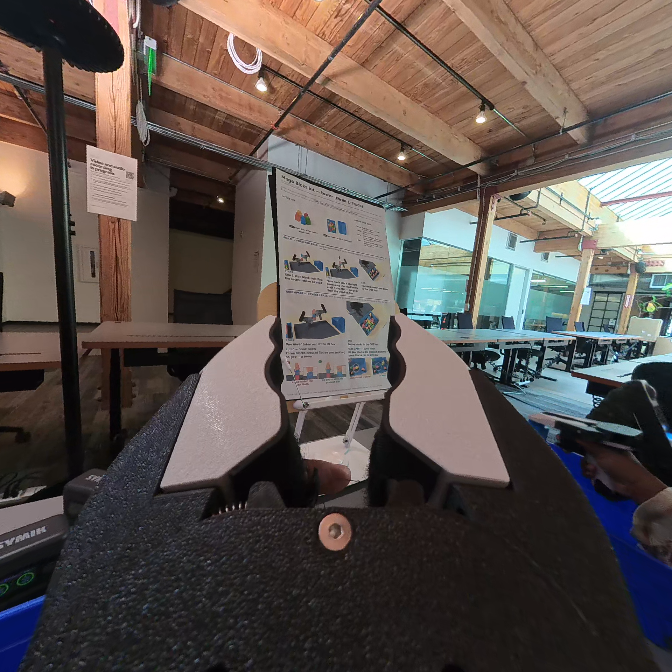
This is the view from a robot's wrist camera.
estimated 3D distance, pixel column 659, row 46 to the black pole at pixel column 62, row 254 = 15 ft.
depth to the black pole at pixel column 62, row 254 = 3 ft.
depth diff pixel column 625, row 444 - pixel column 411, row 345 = 1 ft.
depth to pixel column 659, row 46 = 8 ft.
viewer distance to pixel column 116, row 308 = 7 ft.
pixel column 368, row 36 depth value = 9 ft.
